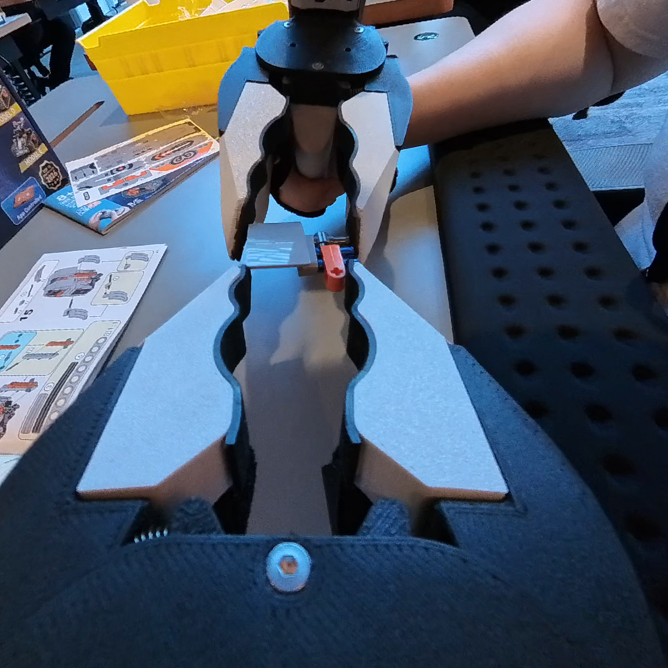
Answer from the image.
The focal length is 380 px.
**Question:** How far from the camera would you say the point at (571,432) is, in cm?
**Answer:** 17.5 cm

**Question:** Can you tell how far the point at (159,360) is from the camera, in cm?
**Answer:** 8.7 cm

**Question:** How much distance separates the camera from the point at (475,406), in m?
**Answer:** 0.082 m

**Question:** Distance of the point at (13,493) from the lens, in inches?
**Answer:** 2.4 in

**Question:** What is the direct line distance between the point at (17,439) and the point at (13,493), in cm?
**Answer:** 20.3 cm

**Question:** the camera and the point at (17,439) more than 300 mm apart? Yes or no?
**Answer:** no

